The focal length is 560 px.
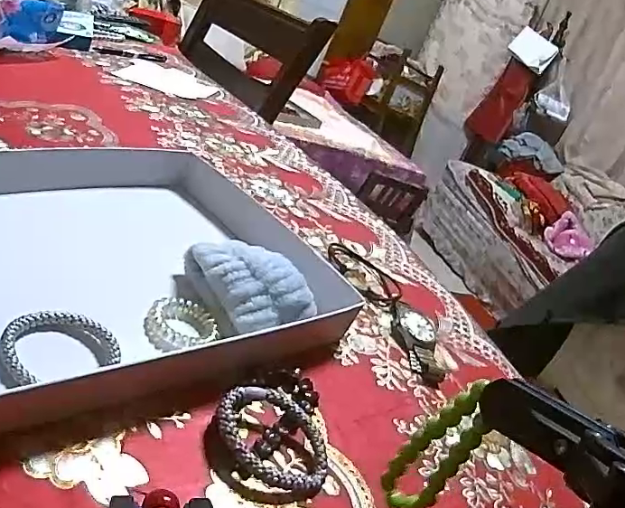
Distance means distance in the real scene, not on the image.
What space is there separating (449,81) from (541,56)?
0.672 m

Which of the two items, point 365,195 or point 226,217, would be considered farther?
point 365,195

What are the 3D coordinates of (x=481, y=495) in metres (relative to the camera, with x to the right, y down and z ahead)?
(0.113, 0.140, 0.315)

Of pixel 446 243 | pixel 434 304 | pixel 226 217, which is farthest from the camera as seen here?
pixel 446 243

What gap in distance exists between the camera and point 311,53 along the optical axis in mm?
884

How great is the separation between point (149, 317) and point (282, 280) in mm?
78

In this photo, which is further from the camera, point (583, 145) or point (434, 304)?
point (583, 145)

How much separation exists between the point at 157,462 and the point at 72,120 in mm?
415

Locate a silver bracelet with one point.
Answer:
[57, 346]

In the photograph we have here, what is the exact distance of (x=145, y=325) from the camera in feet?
0.970

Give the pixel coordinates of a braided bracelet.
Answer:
(271, 439)

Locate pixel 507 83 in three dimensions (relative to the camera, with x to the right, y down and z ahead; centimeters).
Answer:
(130.5, -113.9, 338.2)

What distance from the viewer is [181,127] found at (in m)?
0.623

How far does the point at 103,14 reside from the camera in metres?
1.060

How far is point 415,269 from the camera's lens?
1.851 ft

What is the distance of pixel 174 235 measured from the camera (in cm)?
39.8

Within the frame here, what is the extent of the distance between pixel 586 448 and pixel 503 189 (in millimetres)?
2933

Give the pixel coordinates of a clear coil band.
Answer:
(182, 322)

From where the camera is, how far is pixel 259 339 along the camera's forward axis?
28.7 centimetres

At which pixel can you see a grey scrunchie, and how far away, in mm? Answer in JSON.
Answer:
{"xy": [249, 288], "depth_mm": 313}

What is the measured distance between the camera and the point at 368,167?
2.330 meters
